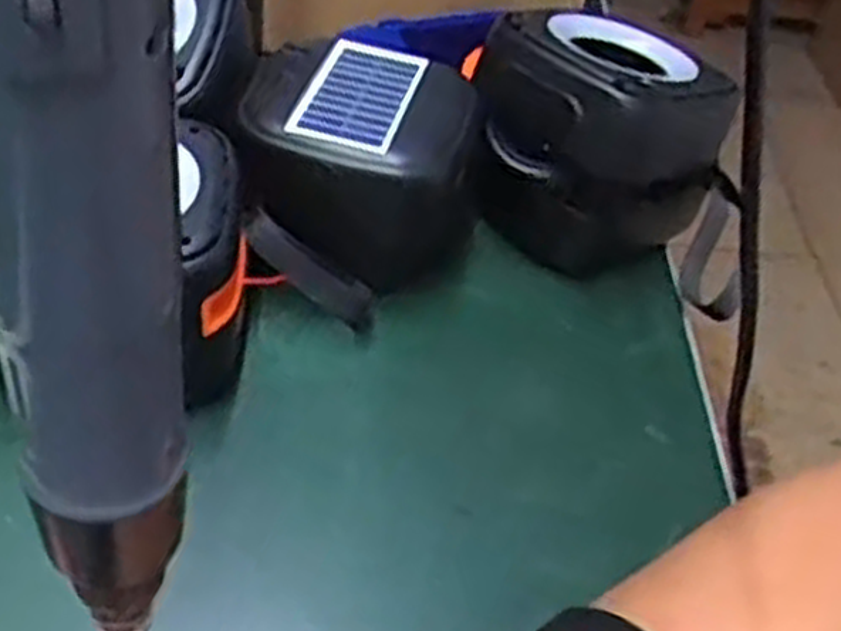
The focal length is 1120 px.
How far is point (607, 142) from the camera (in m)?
0.523
